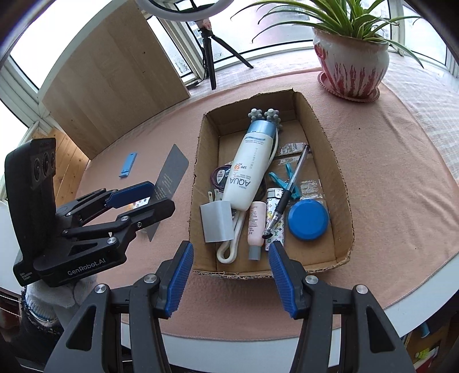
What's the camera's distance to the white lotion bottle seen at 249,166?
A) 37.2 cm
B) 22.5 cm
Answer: B
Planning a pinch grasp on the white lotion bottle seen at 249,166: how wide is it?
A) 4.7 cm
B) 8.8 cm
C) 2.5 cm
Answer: A
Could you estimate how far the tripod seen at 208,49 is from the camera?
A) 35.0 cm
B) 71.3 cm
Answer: A
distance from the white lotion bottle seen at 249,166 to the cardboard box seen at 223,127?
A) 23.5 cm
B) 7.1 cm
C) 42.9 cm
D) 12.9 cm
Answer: D
